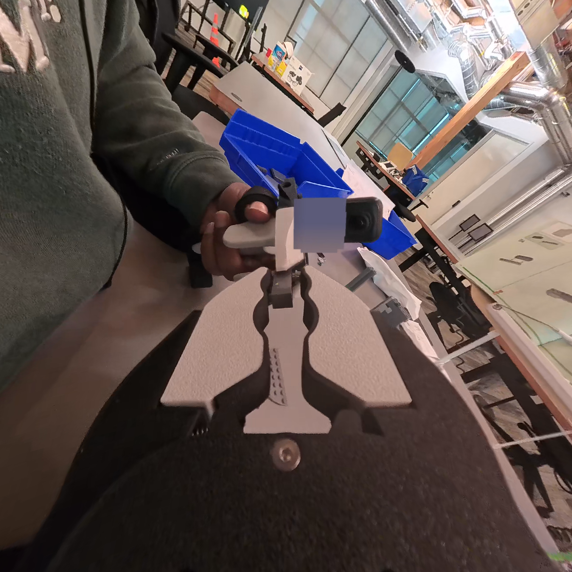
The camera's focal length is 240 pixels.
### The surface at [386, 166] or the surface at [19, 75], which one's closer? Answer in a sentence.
Of the surface at [386, 166] and the surface at [19, 75], the one nearer the lens is the surface at [19, 75].

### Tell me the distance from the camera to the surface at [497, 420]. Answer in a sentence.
The estimated depth of the surface at [497, 420] from the camera is 2.34m.

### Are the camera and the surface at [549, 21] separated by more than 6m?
No.

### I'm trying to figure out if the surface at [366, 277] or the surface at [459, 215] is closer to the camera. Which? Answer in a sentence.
Comparing the surface at [366, 277] and the surface at [459, 215], the smaller distance from the camera belongs to the surface at [366, 277].

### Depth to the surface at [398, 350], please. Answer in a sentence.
The distance from the camera to the surface at [398, 350] comes out to 0.08m.

